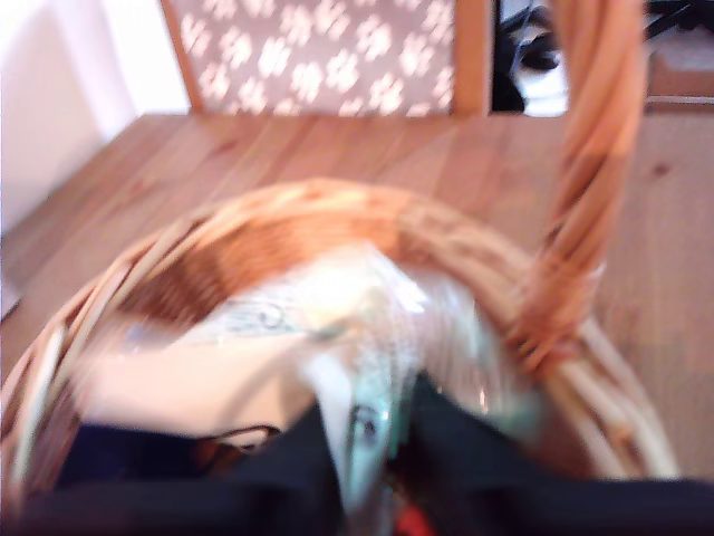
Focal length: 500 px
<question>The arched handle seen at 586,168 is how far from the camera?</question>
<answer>0.097 meters</answer>
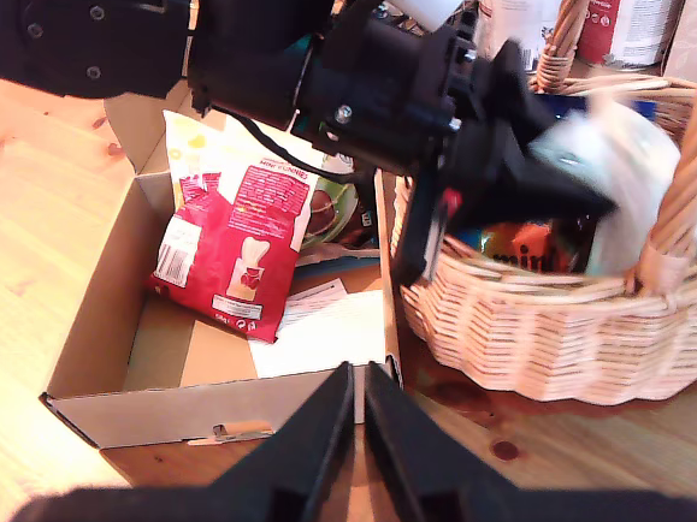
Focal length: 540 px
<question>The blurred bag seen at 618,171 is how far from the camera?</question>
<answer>0.253 meters</answer>
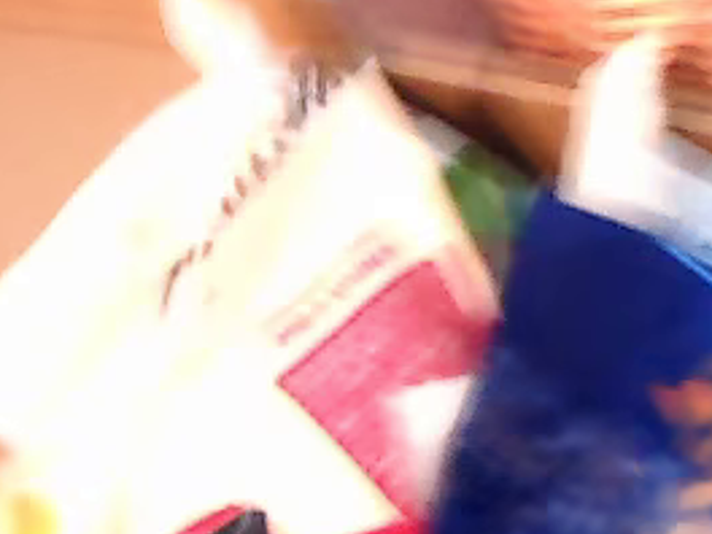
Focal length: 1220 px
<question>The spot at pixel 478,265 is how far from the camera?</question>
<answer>0.231 meters</answer>
